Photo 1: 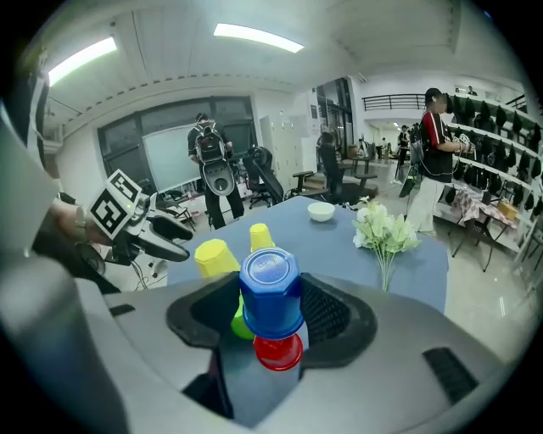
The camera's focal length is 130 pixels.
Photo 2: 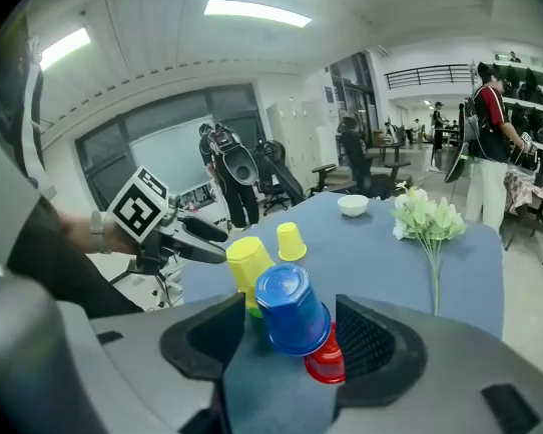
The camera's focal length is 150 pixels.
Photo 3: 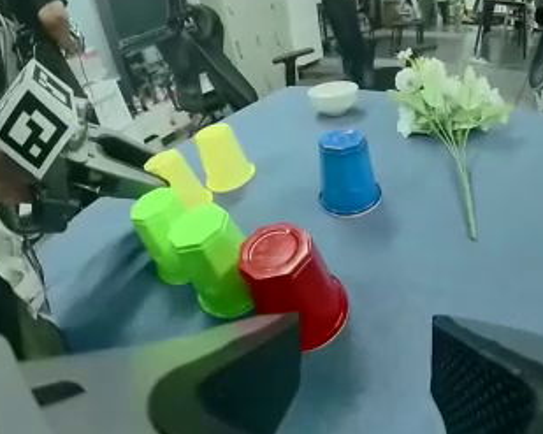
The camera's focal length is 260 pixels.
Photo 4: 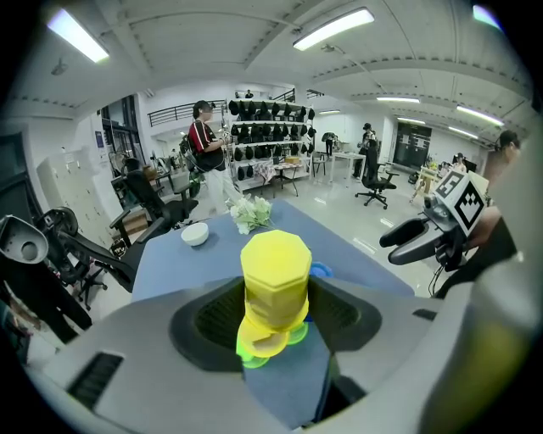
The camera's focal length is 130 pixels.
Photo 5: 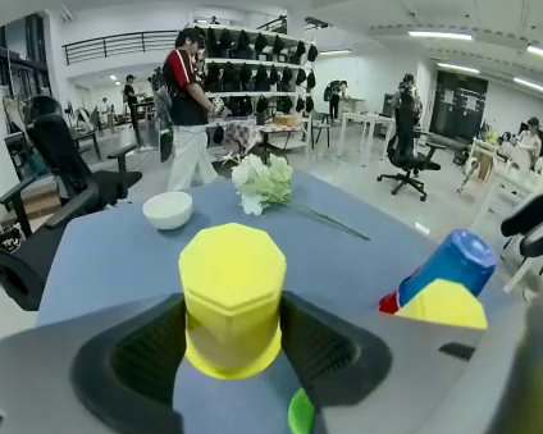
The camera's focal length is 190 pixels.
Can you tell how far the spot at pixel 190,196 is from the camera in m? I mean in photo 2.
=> 2.95 m
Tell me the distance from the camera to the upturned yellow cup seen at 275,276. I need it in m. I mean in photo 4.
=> 0.09 m
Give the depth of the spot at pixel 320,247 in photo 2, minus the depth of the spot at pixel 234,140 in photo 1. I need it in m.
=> -2.46 m
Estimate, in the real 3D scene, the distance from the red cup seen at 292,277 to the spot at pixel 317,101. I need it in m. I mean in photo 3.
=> 0.41 m
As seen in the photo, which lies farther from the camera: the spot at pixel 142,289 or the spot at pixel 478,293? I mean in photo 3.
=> The spot at pixel 142,289
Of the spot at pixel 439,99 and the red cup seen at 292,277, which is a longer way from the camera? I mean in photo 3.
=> The spot at pixel 439,99
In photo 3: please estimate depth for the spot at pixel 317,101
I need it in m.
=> 0.47 m
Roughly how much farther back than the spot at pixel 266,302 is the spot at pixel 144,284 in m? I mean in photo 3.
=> 0.13 m
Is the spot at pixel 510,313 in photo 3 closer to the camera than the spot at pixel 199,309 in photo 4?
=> No
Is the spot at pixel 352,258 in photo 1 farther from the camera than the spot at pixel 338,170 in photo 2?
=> No
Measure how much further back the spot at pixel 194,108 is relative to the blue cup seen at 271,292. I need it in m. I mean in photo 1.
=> 2.05 m
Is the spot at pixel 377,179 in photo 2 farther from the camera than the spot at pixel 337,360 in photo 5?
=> Yes
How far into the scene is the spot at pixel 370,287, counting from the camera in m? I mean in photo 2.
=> 0.22 m
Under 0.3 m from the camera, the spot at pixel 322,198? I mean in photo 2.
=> No
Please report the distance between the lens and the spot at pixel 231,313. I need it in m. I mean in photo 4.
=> 0.08 m
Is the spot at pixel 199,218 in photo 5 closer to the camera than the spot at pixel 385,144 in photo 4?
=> Yes
